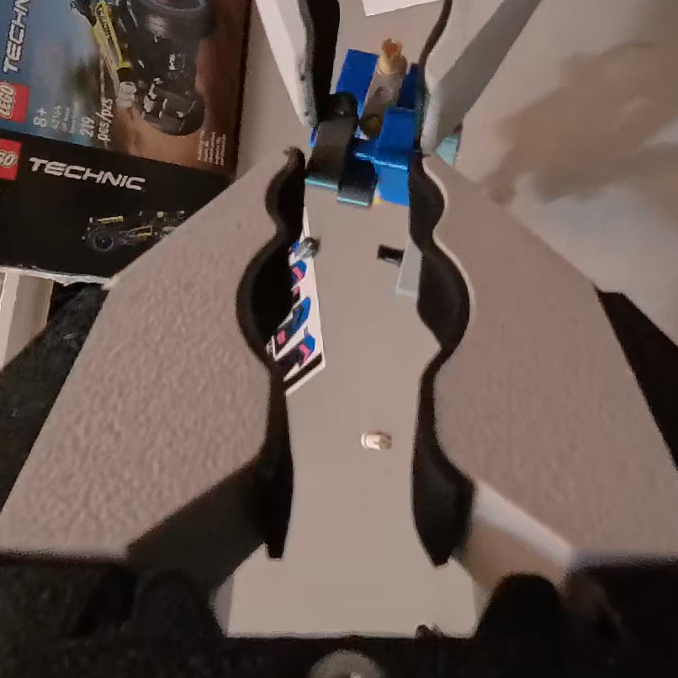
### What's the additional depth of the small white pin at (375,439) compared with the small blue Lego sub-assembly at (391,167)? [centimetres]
Depth difference is 9.3 cm.

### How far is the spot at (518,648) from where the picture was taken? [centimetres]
Around 5.7 cm.

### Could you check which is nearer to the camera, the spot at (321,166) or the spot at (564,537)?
The spot at (564,537) is nearer the lens.

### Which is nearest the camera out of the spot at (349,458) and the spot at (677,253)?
The spot at (677,253) is in front.

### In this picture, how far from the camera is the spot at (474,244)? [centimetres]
I'd estimate 10.4 cm.

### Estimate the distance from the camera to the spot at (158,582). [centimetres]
6.5 cm from the camera.

